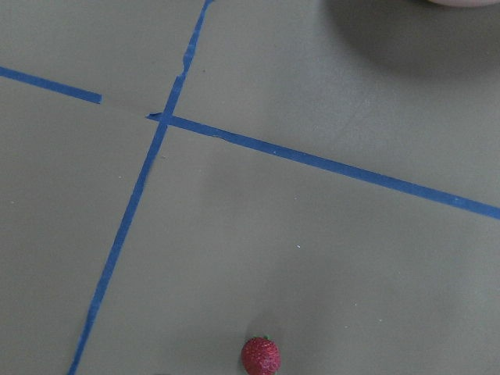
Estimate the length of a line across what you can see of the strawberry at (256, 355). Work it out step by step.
Real size ≈ 3.1 cm
Edges: (241, 355), (280, 355)
Size in pixels = 280 - 241 = 39 px
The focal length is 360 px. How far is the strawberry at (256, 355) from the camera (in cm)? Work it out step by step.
Distance = focal length * real size / size in pixels = 360 * 3.1 / 39 = 28.6 cm
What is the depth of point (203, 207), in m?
0.333
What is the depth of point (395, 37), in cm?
34.2
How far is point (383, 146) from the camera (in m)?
0.326
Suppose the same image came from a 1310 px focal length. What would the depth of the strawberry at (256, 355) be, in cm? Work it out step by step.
Distance = focal length * real size / size in pixels = 1310 * 3.1 / 39 = 104.1 cm
